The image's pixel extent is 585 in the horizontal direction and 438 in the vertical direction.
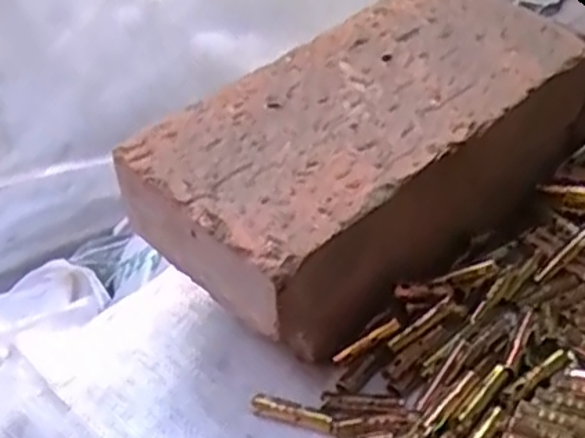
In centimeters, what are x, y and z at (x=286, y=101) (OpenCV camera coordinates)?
(-0.3, -5.7, 39.3)

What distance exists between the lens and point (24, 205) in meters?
0.637

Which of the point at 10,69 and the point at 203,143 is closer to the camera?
the point at 203,143

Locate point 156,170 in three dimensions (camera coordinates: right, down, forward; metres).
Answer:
(-0.060, -0.021, 0.354)

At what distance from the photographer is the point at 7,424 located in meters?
0.395

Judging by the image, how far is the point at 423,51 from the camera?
1.392 ft

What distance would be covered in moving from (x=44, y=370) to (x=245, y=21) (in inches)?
12.06

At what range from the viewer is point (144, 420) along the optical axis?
0.371 meters

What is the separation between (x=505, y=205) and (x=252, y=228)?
0.624 feet

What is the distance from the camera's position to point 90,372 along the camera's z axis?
0.396 m

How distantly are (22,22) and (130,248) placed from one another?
0.916 feet

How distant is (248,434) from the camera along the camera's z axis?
1.211ft

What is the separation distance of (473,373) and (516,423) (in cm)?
3.2

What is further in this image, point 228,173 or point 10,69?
point 10,69

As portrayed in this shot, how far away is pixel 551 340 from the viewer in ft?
1.305

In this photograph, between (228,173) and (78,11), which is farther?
(78,11)

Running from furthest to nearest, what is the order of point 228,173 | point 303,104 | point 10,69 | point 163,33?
point 163,33
point 10,69
point 303,104
point 228,173

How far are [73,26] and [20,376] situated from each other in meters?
0.208

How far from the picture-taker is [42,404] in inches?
15.31

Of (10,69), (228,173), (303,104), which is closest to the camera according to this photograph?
(228,173)

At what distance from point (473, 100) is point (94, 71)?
0.261 m

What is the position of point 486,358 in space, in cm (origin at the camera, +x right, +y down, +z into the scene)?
(9.4, 6.8, 38.8)

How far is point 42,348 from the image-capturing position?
426mm
